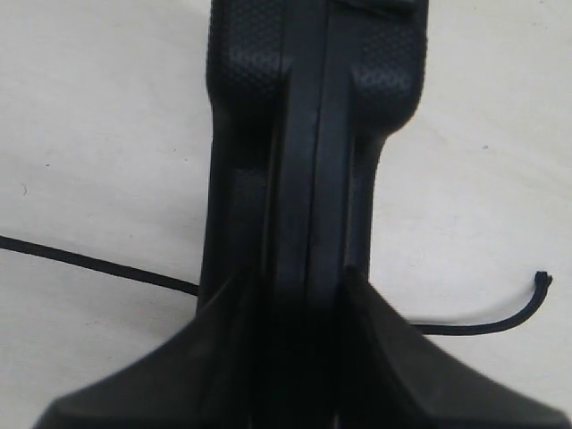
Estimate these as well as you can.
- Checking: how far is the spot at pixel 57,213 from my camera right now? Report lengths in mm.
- The distance from the camera to the spot at pixel 57,213 is 290 mm.
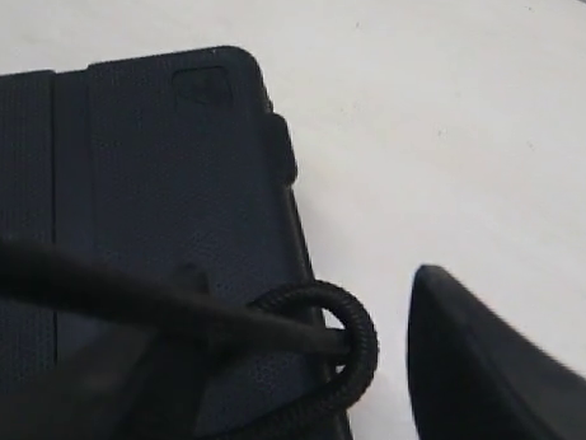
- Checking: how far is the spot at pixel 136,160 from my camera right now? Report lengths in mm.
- The distance from the camera to the spot at pixel 136,160 is 208 mm.
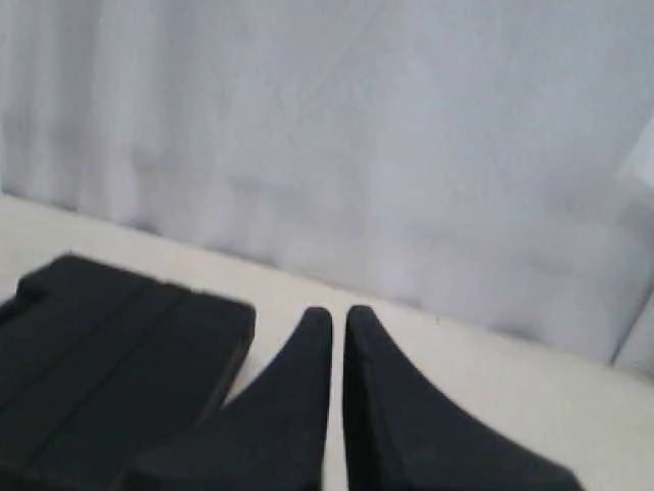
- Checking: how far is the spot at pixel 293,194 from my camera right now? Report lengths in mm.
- The distance from the camera to the spot at pixel 293,194 is 724 mm.
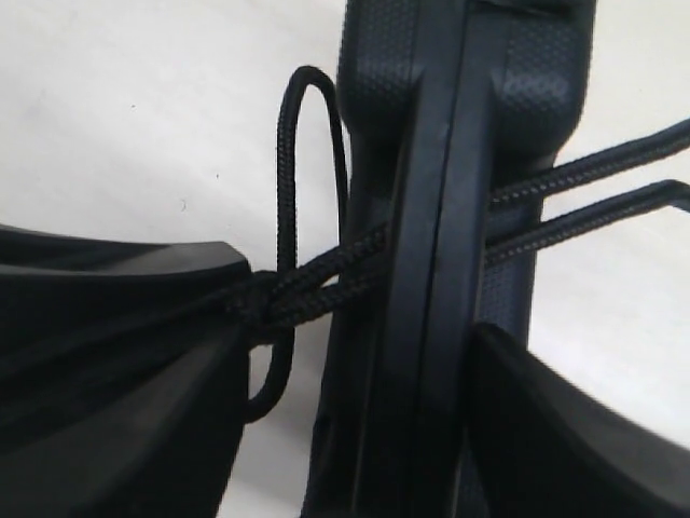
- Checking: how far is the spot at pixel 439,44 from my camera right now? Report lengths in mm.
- The distance from the camera to the spot at pixel 439,44 is 113 mm.
